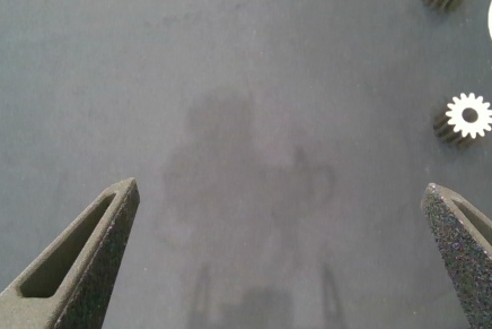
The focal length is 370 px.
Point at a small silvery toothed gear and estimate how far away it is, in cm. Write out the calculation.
Pixel: (462, 124)
Opposite edges: (445, 140), (484, 102)
Span in the image = sqrt((484 - 445)^2 + (140 - 102)^2) = 54 px
Physical span ≈ 4.6 cm
Depth = focal length * physical span / span in the image = 370 * 4.6 / 54 = 31.5 cm
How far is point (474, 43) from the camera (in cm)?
35.8
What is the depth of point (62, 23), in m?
0.37
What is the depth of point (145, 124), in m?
0.35
